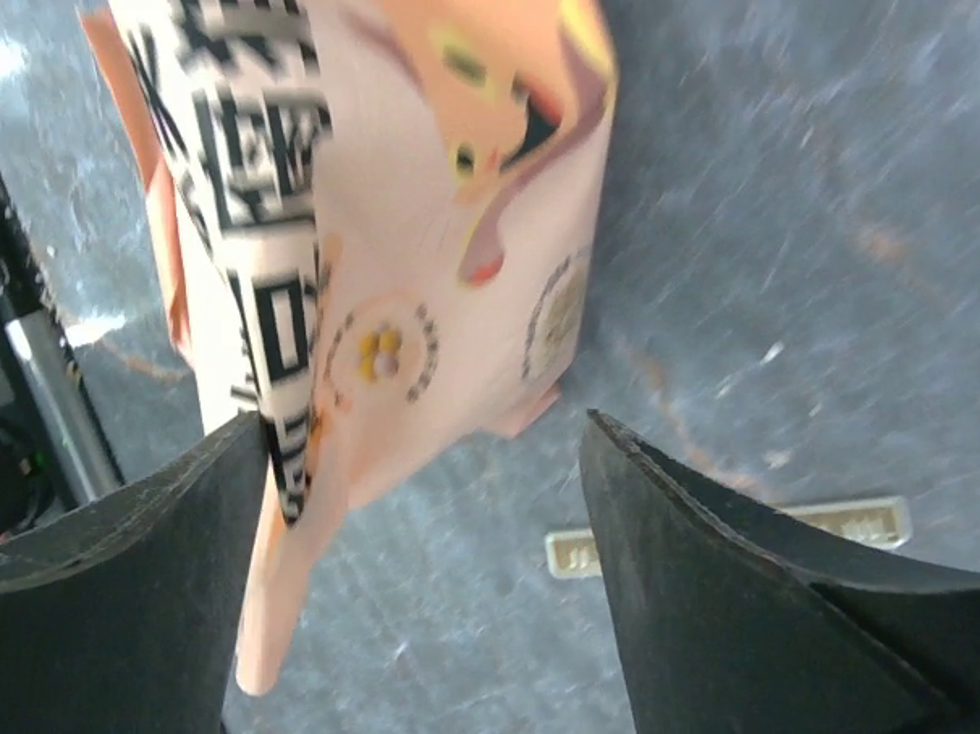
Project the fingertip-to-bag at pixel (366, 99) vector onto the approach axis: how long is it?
Approximately 5.0cm
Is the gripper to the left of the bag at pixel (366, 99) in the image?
Nope
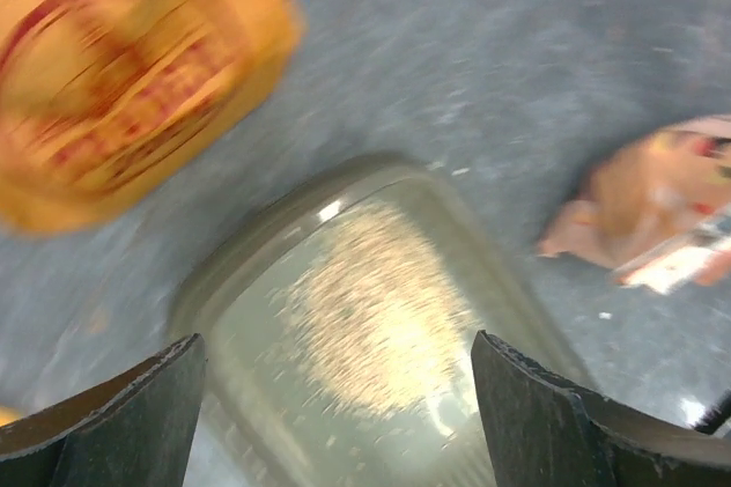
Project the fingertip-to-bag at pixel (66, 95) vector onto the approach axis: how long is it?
Approximately 16.8cm
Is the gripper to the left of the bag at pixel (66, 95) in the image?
Nope
